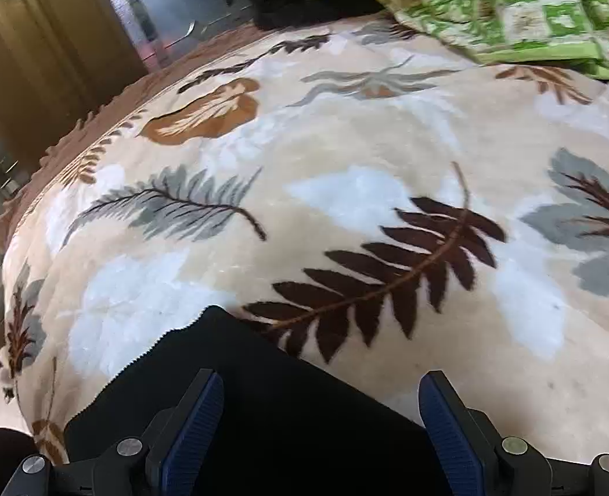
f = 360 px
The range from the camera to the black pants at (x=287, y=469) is 0.106 metres.
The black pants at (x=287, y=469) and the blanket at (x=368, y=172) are 0.149 metres apart.
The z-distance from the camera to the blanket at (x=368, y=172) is 0.189 metres.
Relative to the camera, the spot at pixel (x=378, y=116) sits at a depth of 0.202 metres.
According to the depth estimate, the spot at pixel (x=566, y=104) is 0.227 metres from the camera.
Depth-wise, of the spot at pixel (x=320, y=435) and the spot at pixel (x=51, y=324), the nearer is the spot at pixel (x=320, y=435).
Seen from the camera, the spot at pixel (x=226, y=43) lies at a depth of 0.510 metres.
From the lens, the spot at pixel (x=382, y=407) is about 0.116 metres away.
